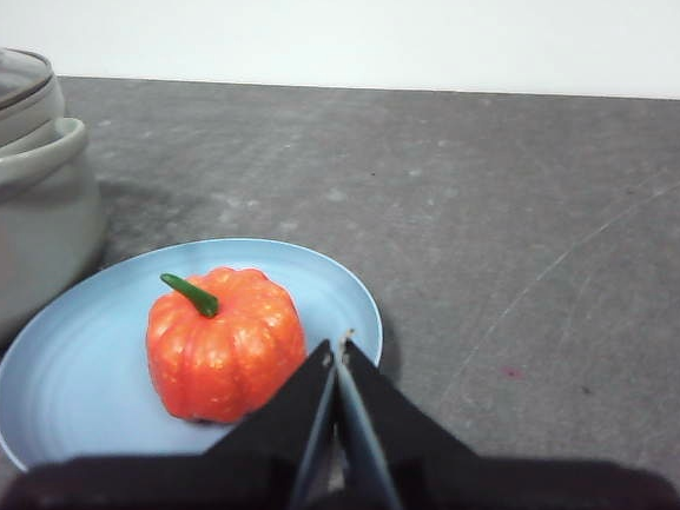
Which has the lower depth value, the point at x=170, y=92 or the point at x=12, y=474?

the point at x=12, y=474

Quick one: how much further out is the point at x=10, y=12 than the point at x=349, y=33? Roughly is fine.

114 mm

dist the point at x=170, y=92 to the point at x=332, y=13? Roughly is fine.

263 mm

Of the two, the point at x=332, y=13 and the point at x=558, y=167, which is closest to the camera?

the point at x=558, y=167

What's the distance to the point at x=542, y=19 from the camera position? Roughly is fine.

662 mm

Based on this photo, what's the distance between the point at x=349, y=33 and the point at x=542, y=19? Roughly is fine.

250 mm

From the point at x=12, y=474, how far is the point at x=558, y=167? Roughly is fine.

481 mm

